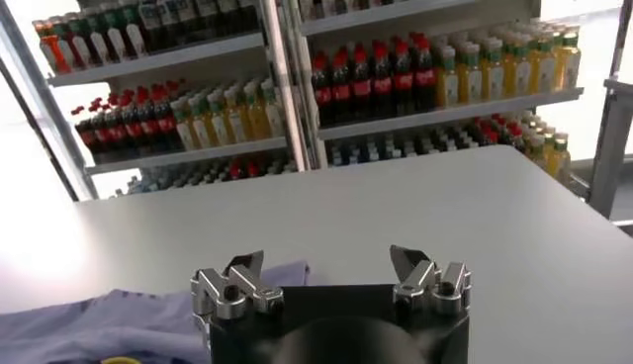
what is distance of the spot at column 143, row 120 to the camera
[1] 123 cm
[2] 83 cm
[3] 183 cm
[1]

What's the straight distance from the spot at column 377, row 242 over to the spot at column 462, row 67?
[1] 88 cm
[2] 185 cm
[1]

Give me the range from the camera to the spot at column 597, row 58.
[1] 256 cm
[2] 134 cm
[2]

How far does the spot at column 462, row 67 lie from the point of view of this shot?
[1] 23 cm
[2] 49 cm
[3] 107 cm
[3]

How far away does the spot at column 95, row 289 sit from the point where this was shot?
[1] 45 cm
[2] 24 cm
[3] 7 cm
[4] 13 cm
[1]

Is the spot at column 54, row 303 nearer than 71 cm to the camera or not?
[1] Yes
[2] No
[1]

